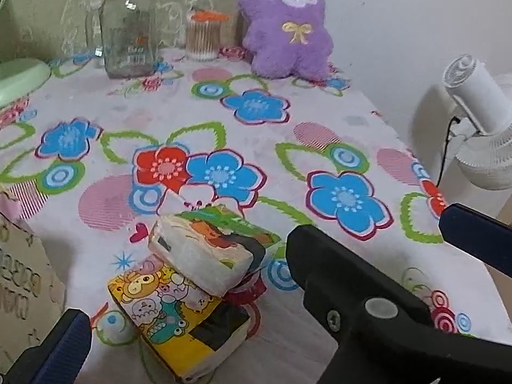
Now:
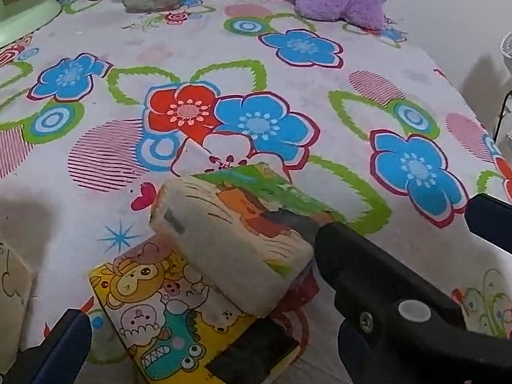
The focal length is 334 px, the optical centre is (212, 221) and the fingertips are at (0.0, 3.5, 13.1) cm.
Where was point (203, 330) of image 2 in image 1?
[186, 312]
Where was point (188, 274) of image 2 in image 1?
[174, 279]
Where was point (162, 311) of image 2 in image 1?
[159, 301]
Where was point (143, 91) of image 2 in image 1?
[130, 152]
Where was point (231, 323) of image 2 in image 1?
[204, 306]
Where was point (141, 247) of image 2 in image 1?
[142, 264]
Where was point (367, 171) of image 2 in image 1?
[303, 204]
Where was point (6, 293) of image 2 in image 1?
[51, 300]
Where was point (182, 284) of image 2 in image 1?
[171, 285]
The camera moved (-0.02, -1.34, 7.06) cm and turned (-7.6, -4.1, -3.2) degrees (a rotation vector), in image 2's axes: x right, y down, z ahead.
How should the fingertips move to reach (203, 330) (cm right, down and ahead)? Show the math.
In image 1: (186, 312)
Lens distortion: small
Corrected for the turn = (186, 312) rotated by (7.6, 4.1, 3.2) degrees = (207, 265)
Shift in y = 265 − 330 = -65 px
Pixels from centre = 265 − 221 = 44 px
Depth = (focal length × move down − pixels from centre × move ahead) ÷ shift = (334 × (-1.34) − 44 × 7.06) ÷ (-65) = (-447.56 − 310.64) ÷ (-65) = -758.2 ÷ (-65) = 11.7 cm
Right of the camera ≈ -0.3 cm
Down from the camera ≈ 4.0 cm
From the fingertips = (right, down, depth) − fingertips = (-0.3, 4.0, 11.7) − (0.0, 3.5, 13.1) = (-0.3, 0.5, -1.4) cm
Between the fingers? yes
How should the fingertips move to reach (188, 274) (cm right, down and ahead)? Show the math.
In image 1: (174, 279)
Lens distortion: small
Corrected for the turn = (174, 279) rotated by (7.6, 4.1, 3.2) degrees = (197, 232)
Shift in y = 232 − 274 = -42 px
Pixels from centre = 232 − 221 = 11 px
Depth = (focal length × move down − pixels from centre × move ahead) ÷ shift = (334 × (-1.34) − 11 × 7.06) ÷ (-42) = (-447.56 − 77.66) ÷ (-42) = -525.22 ÷ (-42) = 12.5 cm
Right of the camera = (x − centre x) × depth ÷ focal length = (188 − 212) × 12.5 ÷ 334 = -0.9 cm
Down from the camera = (y − centre y) × depth ÷ focal length = (274 − 221) × 12.5 ÷ 334 = 2.0 cm
From the fingertips = (right, down, depth) − fingertips = (-0.9, 2.0, 12.5) − (0.0, 3.5, 13.1) = (-0.9, -1.5, -0.6) cm
Between the fingers? maybe
